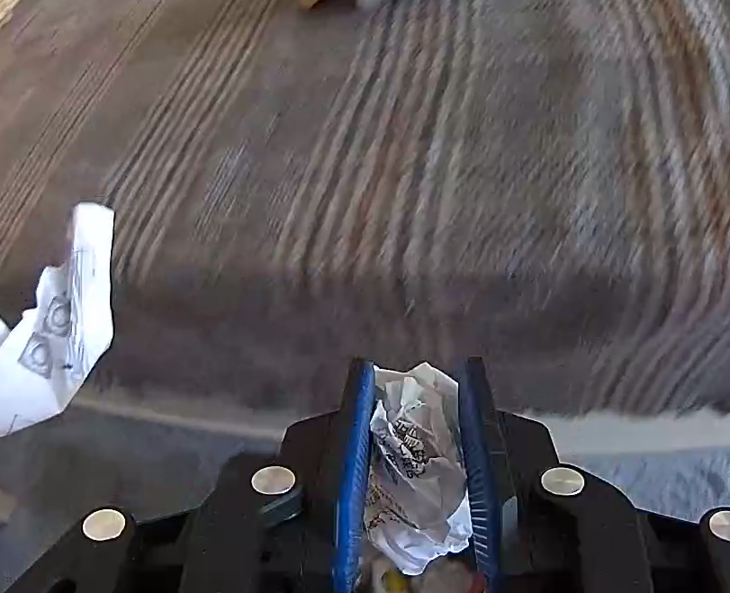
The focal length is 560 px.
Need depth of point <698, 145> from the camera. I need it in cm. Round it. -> 16 centimetres.
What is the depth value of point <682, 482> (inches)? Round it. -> 17 inches.
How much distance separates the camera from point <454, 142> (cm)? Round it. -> 20 centimetres.
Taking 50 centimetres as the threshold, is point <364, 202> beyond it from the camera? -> No.
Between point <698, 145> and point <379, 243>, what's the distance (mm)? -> 119 millimetres.
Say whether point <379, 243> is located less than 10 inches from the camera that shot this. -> Yes.
